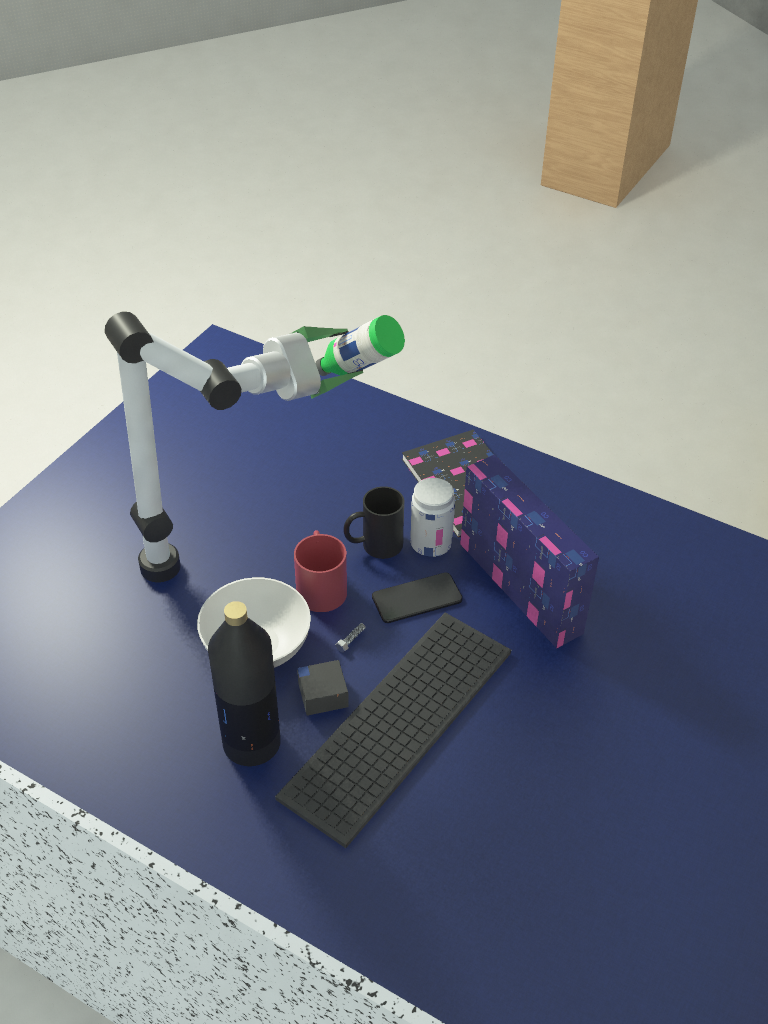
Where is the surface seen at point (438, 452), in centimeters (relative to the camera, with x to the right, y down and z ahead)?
(10.2, -11.2, 226.0)

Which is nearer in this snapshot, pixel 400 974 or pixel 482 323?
pixel 400 974

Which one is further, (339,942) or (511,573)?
(511,573)

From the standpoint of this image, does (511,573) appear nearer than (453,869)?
No

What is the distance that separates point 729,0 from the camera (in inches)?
202.39

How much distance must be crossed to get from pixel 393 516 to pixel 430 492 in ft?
0.243

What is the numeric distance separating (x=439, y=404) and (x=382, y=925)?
1.916 meters

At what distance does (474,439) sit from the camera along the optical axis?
2.287 meters

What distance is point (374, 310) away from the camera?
11.932 ft

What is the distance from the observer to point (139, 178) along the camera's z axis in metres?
4.161

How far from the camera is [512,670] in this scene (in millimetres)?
1928

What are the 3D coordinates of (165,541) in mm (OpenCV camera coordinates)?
(-365, 49, 2013)

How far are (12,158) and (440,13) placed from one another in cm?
198.3

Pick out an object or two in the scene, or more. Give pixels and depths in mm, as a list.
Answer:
- mug (380, 522): 2030 mm
- keyboard (392, 729): 1827 mm

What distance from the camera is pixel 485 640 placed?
76.71 inches

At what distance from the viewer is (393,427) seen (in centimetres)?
233.5

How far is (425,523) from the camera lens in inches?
80.15

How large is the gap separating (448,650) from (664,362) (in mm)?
1811
